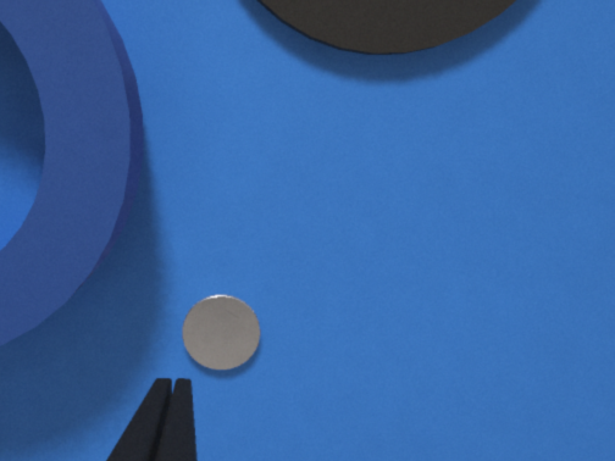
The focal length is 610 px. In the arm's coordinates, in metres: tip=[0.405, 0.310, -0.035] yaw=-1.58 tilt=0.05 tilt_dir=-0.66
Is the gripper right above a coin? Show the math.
Coin: at (221, 332)
Spot straight below the gripper: (186, 329)
Gap right in the picture ≈ 0.010 m
Gap up in the picture ≈ -0.001 m
Picture right, in the arm's axes = (cos(yaw), sin(yaw)) = (cos(-1.58), sin(-1.58)) = (-0.009, -1.000)
Picture up, in the arm's axes = (-sin(yaw), cos(yaw)) = (1.000, -0.009)
Move = gap right * picture right + gap up * picture up = 0.010 * (-0.009, -1.000) + (-0.001) * (1.000, -0.009) = (-0.001, -0.010) m
Goal = tip + move = (0.405, 0.310) + (-0.001, -0.010) = (0.404, 0.300) m
Distance to move = sqrt((-0.001)^2 + (-0.010)^2) = 0.010 m
Lined up (within 0.02 m)? 0.010 < 0.02, so yes
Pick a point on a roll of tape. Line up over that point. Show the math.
Roll of tape: at (55, 227)
Spot straight below the gripper: (186, 329)
Gap right in the picture ≈ -0.030 m
Gap up in the picture ≈ 0.032 m
Picture right, in the arm's axes = (cos(yaw), sin(yaw)) = (cos(-1.58), sin(-1.58)) = (-0.009, -1.000)
Picture up, in the arm's axes = (-sin(yaw), cos(yaw)) = (1.000, -0.009)
Move = gap right * picture right + gap up * picture up = -0.030 * (-0.009, -1.000) + 0.032 * (1.000, -0.009) = (0.032, 0.030) m
Goal = tip + move = (0.405, 0.310) + (0.032, 0.030) = (0.437, 0.340) m
Distance to move = sqrt(0.032^2 + 0.030^2) = 0.044 m
Lined up to begin with (within 0.02 m)? 0.044 >= 0.02, so no
